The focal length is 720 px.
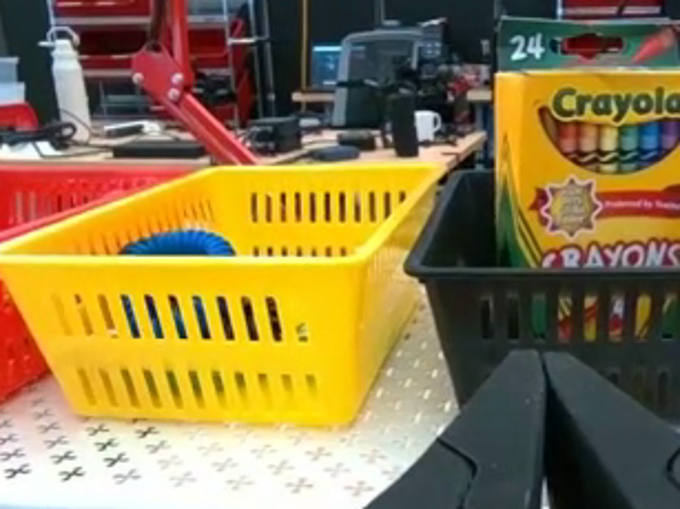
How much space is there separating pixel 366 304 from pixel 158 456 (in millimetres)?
74

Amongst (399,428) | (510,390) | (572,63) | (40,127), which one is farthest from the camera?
(40,127)

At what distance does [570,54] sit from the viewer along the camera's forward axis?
248 millimetres

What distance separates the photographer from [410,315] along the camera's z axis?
30.2cm

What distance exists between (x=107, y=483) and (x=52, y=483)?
1.5 cm

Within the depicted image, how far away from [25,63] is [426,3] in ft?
8.35

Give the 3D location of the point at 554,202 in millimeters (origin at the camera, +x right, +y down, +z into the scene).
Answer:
(73, -18, 235)

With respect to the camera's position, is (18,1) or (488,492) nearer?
(488,492)

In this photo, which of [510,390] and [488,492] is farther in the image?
[510,390]

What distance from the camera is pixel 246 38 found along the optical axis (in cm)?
468.4

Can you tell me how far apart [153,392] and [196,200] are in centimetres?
12.4

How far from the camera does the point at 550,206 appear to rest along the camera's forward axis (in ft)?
0.77

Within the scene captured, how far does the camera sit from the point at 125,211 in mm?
283

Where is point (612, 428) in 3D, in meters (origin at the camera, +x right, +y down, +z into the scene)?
(0.029, 0.019, 0.074)

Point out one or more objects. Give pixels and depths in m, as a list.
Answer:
- upright crayon box (601, 169): 0.232 m

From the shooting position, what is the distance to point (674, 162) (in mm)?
232

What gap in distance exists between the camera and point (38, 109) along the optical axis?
9.190 ft

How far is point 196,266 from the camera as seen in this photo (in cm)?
20.1
